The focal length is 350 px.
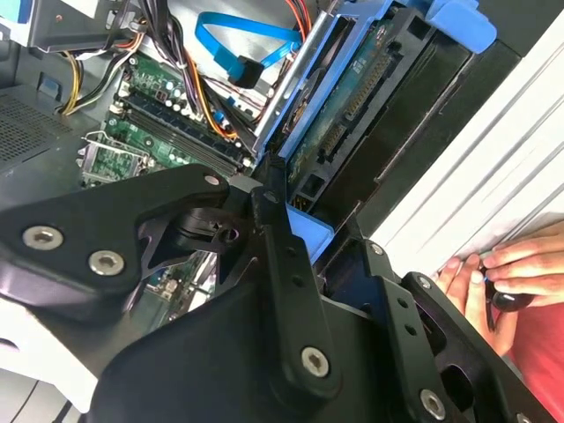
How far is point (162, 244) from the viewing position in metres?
0.104

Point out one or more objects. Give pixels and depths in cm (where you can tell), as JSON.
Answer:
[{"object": "green circuit board", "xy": [352, 98]}, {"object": "ribbed metal table", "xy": [493, 168], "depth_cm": 39.3}]

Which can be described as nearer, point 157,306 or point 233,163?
point 233,163

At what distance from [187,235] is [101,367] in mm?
50

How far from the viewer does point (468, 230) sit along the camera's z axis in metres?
0.433

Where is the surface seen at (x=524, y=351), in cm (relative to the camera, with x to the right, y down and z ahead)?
(41.1, 24.0, 58.1)

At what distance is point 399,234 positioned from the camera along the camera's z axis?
443mm

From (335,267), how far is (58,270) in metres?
0.094

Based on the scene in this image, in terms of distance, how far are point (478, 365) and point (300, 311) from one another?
2.26 inches

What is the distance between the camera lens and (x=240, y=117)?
0.318 meters

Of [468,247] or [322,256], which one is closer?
[322,256]

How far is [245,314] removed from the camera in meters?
0.077

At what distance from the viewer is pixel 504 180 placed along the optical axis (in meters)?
0.398

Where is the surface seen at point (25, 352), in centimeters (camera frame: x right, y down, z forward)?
(-5.0, 2.8, 6.7)

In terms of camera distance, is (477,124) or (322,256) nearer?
(322,256)

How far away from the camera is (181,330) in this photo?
6.7 centimetres

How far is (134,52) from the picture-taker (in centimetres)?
34.3

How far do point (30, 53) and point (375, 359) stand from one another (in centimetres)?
44.9
